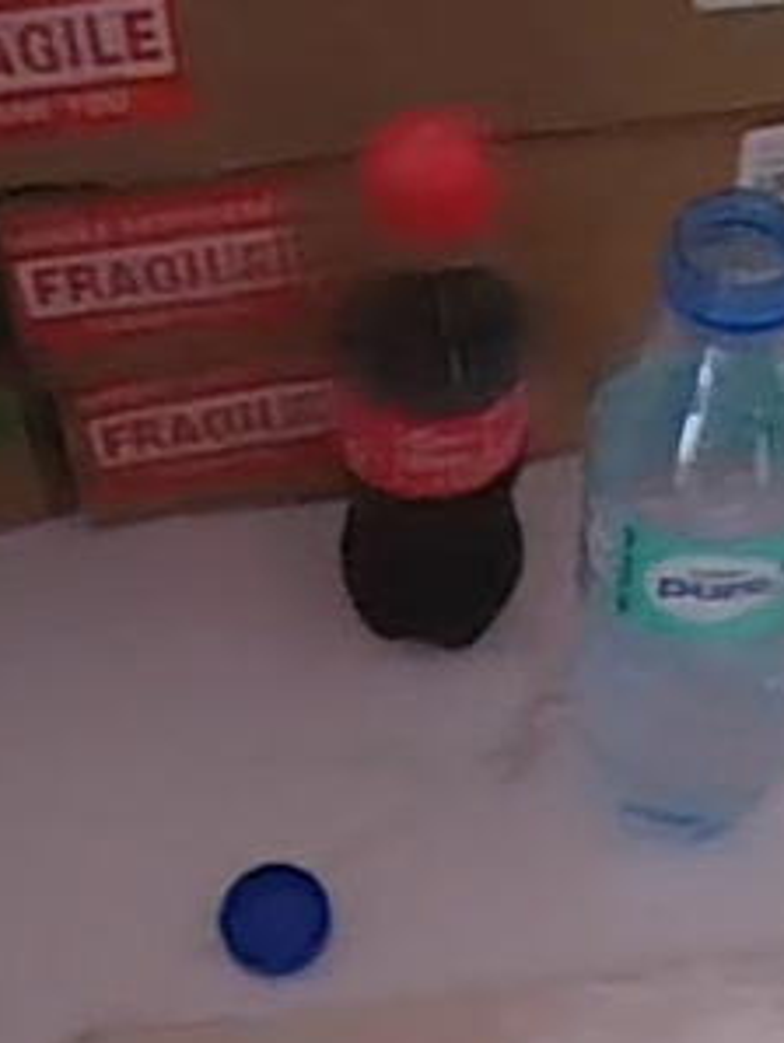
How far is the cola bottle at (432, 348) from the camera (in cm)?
55.5
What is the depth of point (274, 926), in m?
0.57
